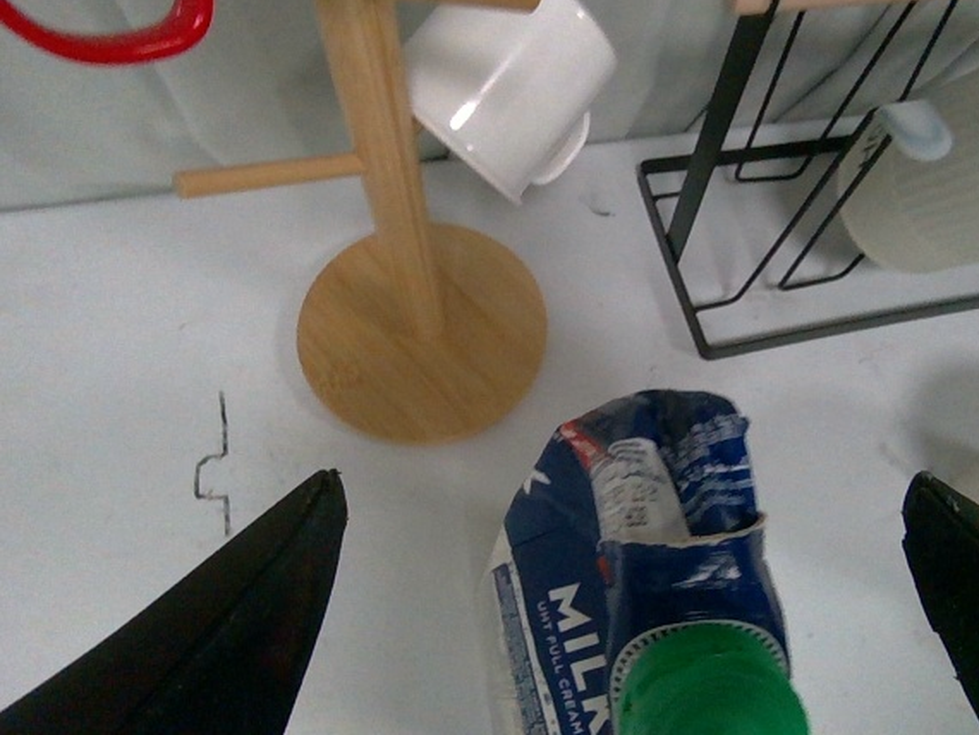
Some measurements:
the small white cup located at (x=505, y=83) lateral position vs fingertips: Left by 2.4 cm
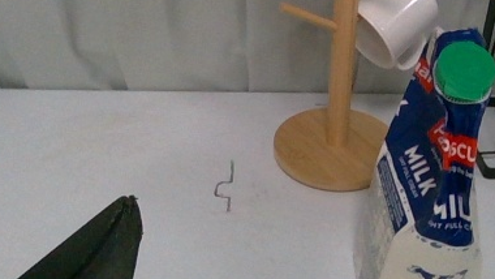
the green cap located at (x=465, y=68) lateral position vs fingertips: Right by 7.9 cm
